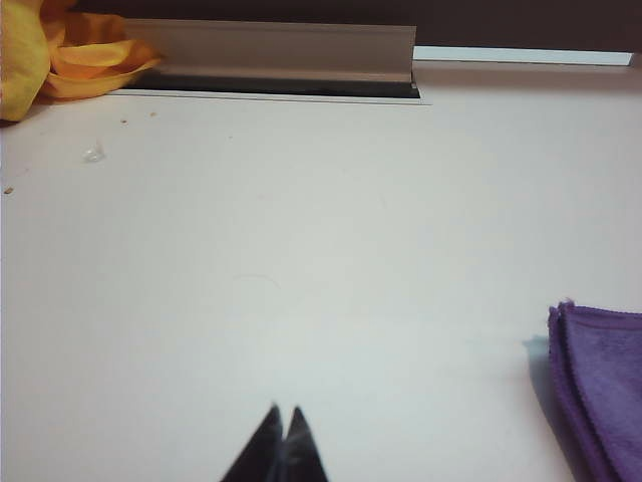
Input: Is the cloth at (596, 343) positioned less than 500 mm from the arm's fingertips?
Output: yep
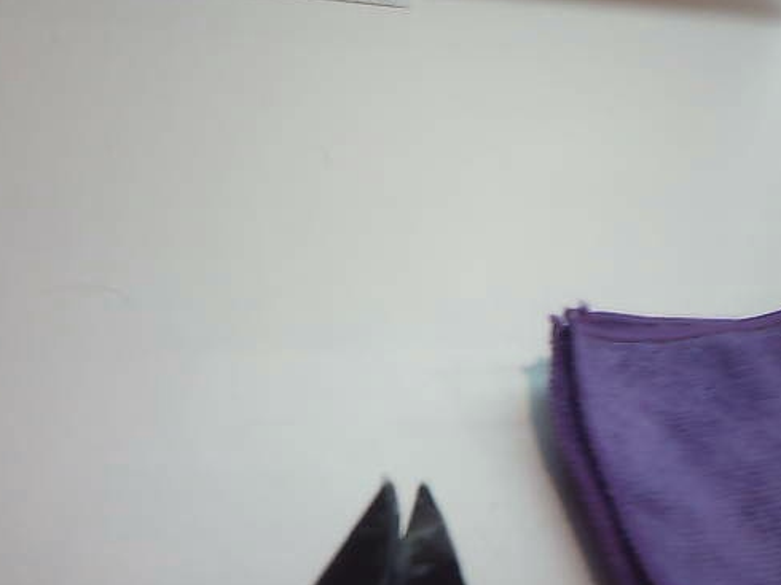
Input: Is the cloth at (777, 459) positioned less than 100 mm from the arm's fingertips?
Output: nope
